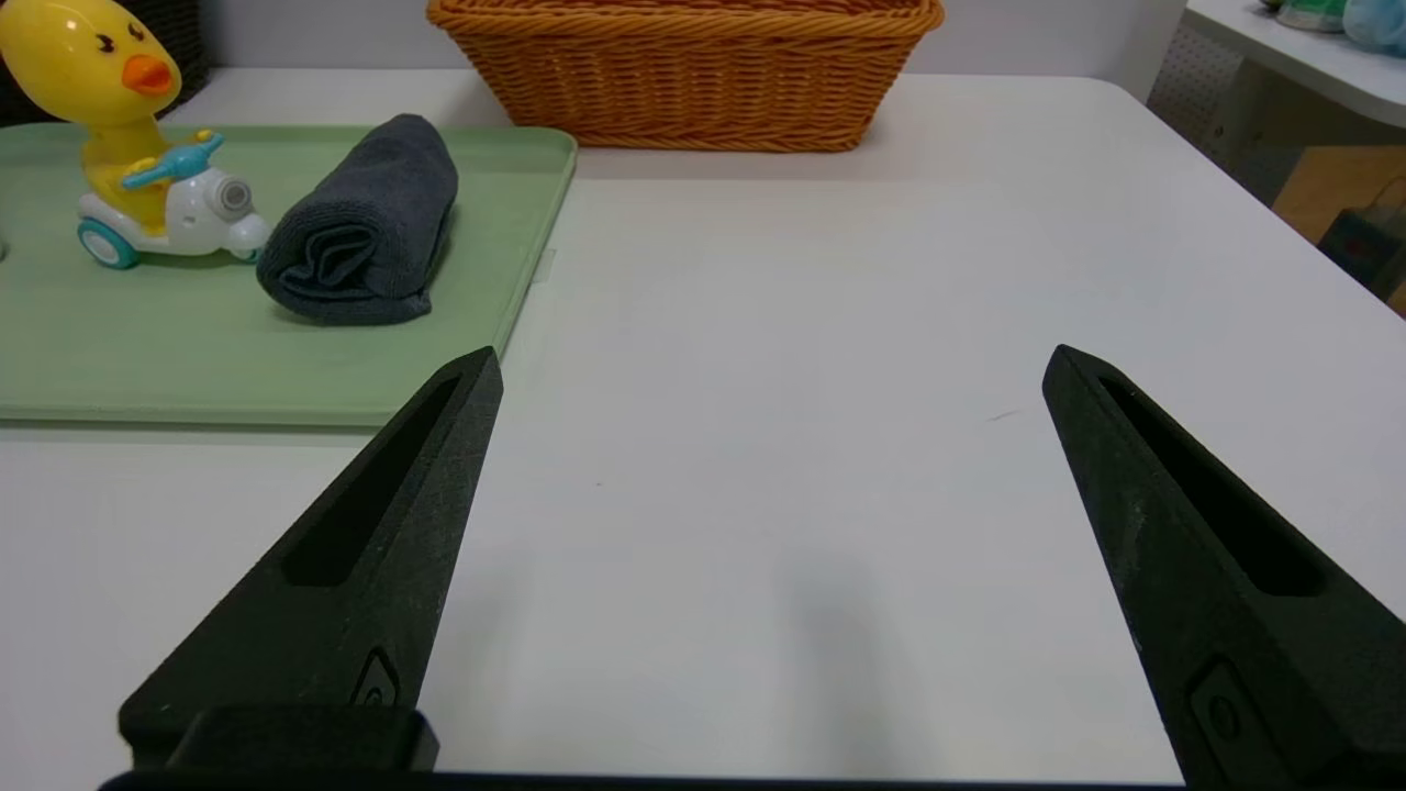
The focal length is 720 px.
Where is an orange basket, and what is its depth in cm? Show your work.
Pixel: (720, 75)
Edges: (481, 75), (896, 75)
Apparent size = 896 - 481 = 415 px
Actual size: about 24.1 cm
Distance = focal length * actual size / apparent size = 720 * 24.1 / 415 = 41.8 cm
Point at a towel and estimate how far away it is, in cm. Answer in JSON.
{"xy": [348, 256], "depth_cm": 29.8}
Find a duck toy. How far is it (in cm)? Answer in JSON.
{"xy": [90, 64], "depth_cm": 28.2}
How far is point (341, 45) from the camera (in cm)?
57.3
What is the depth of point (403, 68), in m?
0.579
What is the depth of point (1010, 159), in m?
0.446
